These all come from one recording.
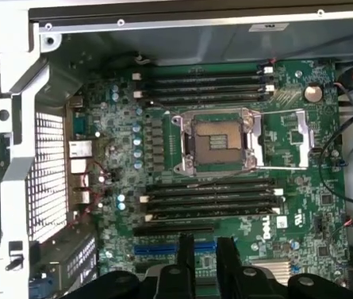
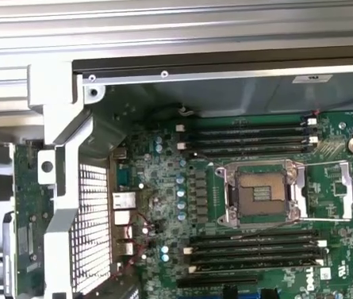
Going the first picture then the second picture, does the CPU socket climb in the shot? No
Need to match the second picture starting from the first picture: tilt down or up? Up
